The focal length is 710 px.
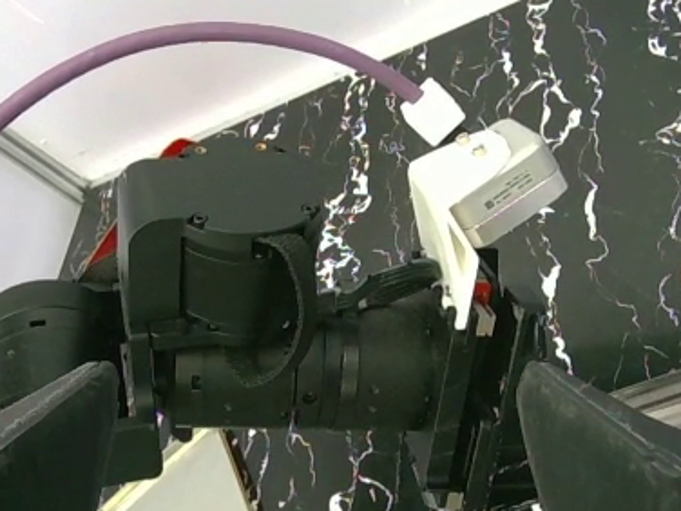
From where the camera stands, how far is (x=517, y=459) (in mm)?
300

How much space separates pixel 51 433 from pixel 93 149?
1.041m

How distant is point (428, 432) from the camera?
0.289 m

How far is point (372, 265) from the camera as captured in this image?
67.8 cm

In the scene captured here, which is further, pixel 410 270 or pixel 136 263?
pixel 410 270

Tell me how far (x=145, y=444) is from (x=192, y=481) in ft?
1.441

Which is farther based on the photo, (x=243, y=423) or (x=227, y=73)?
(x=227, y=73)

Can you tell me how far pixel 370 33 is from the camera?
841 millimetres

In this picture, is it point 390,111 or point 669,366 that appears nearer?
point 669,366

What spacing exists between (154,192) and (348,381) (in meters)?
0.107

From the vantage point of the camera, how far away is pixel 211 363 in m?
0.269

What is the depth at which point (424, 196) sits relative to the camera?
0.266m

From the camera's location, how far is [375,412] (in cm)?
28.7

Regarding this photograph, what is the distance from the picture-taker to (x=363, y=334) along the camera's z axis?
28.4 centimetres

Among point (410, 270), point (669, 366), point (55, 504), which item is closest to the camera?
point (55, 504)

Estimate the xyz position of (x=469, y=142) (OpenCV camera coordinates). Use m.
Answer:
(0.048, -0.042, 0.269)

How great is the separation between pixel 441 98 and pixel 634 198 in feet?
1.080

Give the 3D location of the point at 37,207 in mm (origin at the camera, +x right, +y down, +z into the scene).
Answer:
(-469, -73, 1084)

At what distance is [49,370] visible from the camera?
0.251m

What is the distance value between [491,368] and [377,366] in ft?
0.146

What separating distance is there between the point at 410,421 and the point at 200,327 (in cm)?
9.9

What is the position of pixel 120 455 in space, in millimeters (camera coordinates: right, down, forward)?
(-81, 74, 255)

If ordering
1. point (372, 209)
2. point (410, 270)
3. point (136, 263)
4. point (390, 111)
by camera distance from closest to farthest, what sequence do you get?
point (136, 263) < point (410, 270) < point (372, 209) < point (390, 111)
